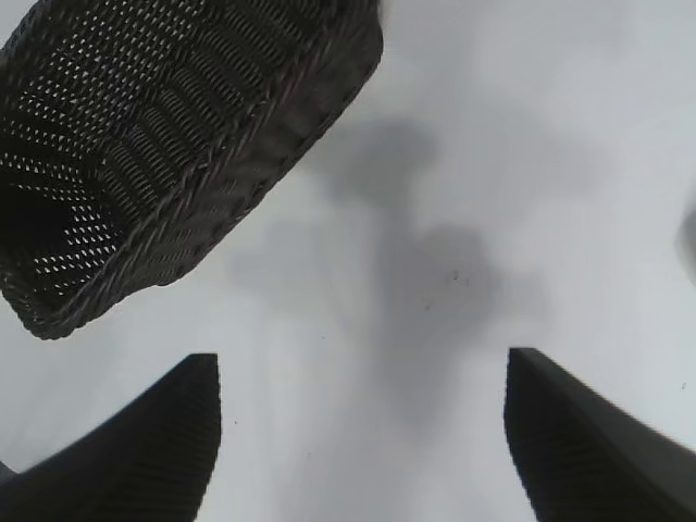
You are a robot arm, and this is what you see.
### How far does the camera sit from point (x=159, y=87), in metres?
0.379

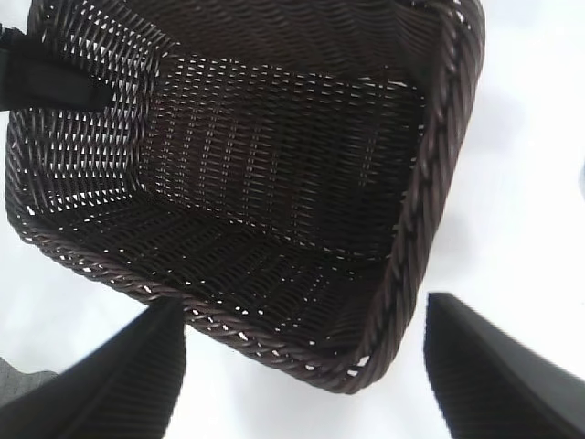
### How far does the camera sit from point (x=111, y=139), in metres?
0.375

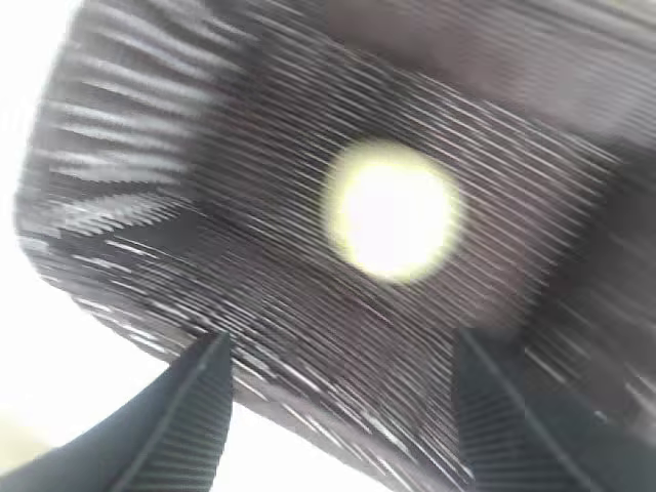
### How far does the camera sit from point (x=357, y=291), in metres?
0.278

